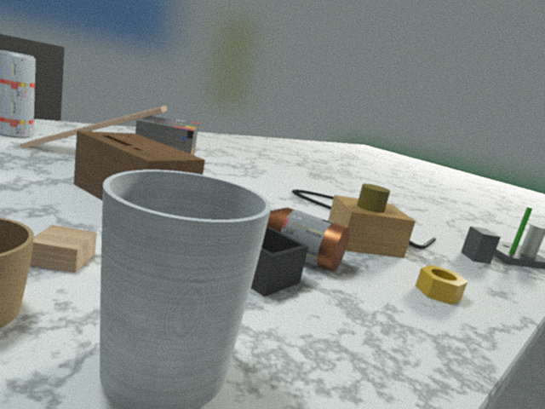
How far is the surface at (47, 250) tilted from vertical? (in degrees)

0 deg

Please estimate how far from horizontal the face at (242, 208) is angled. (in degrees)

88 deg

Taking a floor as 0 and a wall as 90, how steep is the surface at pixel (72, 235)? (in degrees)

0 deg

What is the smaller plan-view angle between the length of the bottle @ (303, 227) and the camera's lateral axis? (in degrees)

28 deg

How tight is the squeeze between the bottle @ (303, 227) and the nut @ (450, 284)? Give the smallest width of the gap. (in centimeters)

7.5 centimetres

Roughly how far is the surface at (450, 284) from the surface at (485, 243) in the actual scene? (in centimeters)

17.3 centimetres

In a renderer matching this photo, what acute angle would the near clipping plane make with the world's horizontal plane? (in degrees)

74 deg

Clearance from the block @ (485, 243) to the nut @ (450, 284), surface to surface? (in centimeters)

12.9 centimetres

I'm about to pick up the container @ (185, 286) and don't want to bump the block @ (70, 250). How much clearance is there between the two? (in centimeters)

8.7 centimetres

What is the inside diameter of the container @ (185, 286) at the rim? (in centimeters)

7.5 centimetres

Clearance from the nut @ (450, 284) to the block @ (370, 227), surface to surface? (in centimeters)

5.9 centimetres

